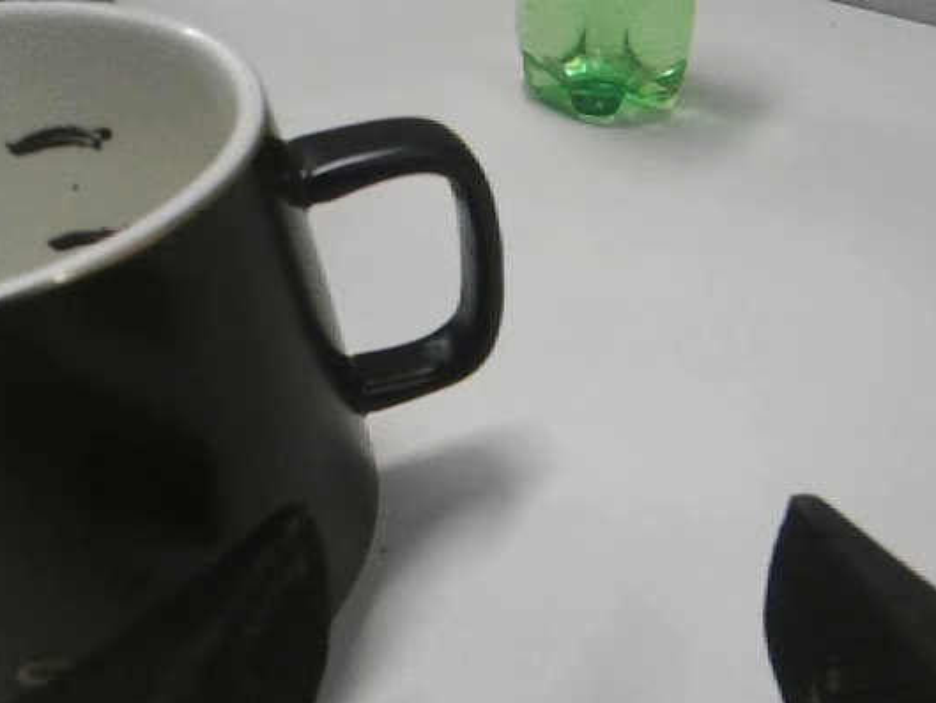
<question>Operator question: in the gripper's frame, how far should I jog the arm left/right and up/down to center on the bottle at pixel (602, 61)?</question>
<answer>It's 2.1 cm right and 5.3 cm up.</answer>
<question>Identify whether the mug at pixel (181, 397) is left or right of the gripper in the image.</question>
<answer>Left for the mug at pixel (181, 397).</answer>
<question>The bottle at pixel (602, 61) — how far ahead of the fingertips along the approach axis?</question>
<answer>Approx. 21.9 cm.</answer>
